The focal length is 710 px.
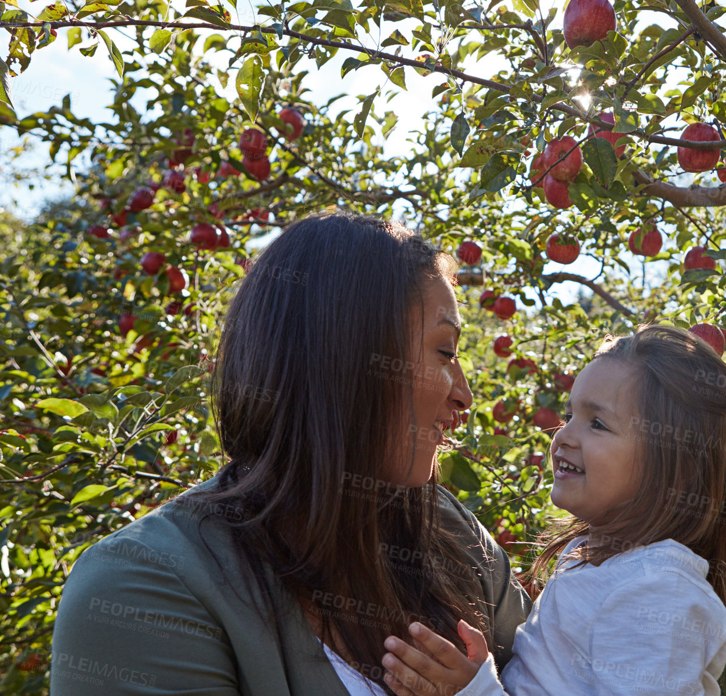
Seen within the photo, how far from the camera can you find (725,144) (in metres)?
1.41

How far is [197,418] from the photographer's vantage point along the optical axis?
217cm

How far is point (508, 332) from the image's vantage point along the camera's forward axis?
3.24 meters

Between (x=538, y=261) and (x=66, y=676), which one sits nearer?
(x=66, y=676)

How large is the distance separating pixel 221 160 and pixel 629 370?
2.08 metres

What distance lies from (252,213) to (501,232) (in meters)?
1.30

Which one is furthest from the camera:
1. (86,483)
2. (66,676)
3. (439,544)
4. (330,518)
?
(86,483)

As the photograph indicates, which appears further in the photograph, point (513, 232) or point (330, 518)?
point (513, 232)

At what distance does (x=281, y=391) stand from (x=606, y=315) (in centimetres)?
219

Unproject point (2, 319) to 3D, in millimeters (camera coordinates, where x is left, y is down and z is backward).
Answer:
(1401, -113, -2806)

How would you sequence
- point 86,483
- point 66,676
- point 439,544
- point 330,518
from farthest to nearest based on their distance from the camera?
point 86,483 → point 439,544 → point 330,518 → point 66,676

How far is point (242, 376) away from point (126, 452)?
0.81 m

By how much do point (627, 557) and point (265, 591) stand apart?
2.29ft

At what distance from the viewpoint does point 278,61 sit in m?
1.28

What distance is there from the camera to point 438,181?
9.09 ft

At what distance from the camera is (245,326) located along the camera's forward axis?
4.07 ft

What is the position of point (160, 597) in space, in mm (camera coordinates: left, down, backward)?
(261, 322, -934)

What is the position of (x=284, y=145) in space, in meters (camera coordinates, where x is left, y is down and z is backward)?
(0.32, -0.83, -2.91)

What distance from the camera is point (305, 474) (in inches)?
45.5

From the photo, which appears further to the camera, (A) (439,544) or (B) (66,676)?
(A) (439,544)

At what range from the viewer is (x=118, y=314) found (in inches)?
124

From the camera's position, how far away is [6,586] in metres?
2.33

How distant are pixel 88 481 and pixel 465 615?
1.19 meters
